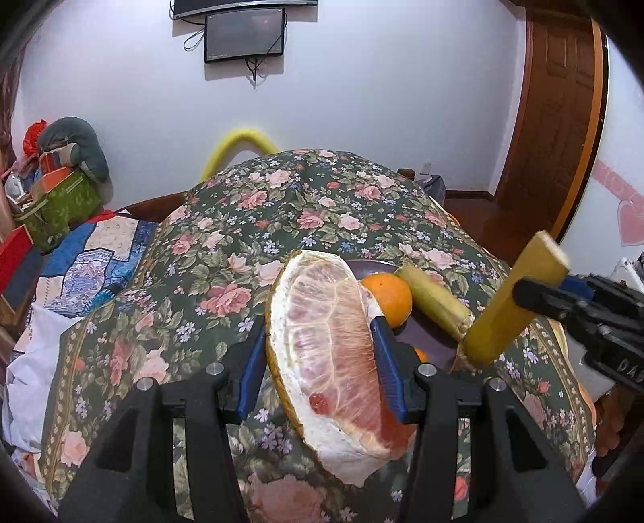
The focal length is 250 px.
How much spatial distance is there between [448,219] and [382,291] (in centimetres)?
35.9

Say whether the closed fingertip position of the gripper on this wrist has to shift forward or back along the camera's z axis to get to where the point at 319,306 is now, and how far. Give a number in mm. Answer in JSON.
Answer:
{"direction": "back", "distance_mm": 20}

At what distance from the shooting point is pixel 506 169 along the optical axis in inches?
64.24

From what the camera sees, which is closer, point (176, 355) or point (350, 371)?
point (350, 371)

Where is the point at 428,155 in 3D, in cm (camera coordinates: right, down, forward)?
(76.5, -75.5, 156.7)

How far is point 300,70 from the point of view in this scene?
1024mm

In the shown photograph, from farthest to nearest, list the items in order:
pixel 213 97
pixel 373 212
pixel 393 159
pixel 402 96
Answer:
pixel 393 159 → pixel 402 96 → pixel 213 97 → pixel 373 212

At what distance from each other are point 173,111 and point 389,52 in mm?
1254

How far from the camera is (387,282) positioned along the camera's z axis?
24.3 centimetres

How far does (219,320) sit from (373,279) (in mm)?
171

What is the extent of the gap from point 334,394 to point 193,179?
1489mm

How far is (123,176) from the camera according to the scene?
1.074m

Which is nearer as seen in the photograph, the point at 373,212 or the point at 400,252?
the point at 400,252

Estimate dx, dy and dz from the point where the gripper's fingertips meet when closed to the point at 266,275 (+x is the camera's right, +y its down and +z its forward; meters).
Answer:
(-0.074, -0.014, 0.191)

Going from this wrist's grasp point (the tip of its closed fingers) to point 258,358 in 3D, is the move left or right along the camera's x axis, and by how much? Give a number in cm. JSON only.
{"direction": "left", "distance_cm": 2.5}

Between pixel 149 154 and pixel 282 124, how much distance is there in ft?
2.601

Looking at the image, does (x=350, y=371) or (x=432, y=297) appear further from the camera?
(x=432, y=297)

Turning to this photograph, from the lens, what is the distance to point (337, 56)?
1007 mm

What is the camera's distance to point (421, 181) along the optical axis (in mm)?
1438

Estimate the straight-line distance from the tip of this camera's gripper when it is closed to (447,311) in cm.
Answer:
15.1

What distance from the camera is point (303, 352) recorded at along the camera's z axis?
95mm

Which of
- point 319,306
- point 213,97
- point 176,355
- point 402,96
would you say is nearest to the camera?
point 319,306

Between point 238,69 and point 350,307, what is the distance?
136.5 cm

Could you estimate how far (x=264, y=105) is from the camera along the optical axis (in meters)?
1.113

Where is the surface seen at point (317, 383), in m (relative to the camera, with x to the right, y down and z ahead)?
(-0.002, 0.049, 0.089)

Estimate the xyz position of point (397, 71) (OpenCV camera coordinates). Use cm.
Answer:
(44.9, -112.4, 111.7)

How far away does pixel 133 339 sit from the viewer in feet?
0.661
